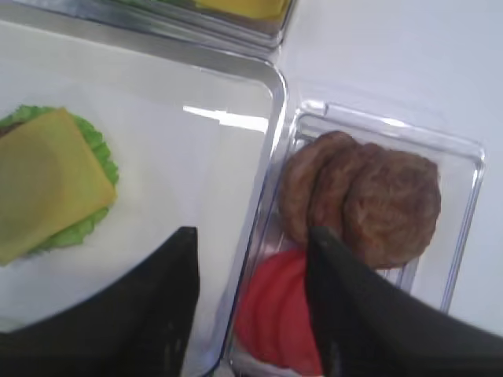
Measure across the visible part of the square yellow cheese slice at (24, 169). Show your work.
True size ~ 8.0 cm
Edges: (4, 135), (60, 230)
Apparent size = sqrt((60 - 4)**2 + (230 - 135)**2) = 110 px
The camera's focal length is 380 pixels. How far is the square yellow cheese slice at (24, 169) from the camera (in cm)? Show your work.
Distance = focal length * true size / apparent size = 380 * 8.0 / 110 = 27.6 cm
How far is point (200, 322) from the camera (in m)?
0.304
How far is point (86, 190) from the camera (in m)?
0.272
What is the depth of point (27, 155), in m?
0.274
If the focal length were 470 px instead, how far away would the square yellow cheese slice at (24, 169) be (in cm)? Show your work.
Distance = focal length * true size / apparent size = 470 * 8.0 / 110 = 34.2 cm
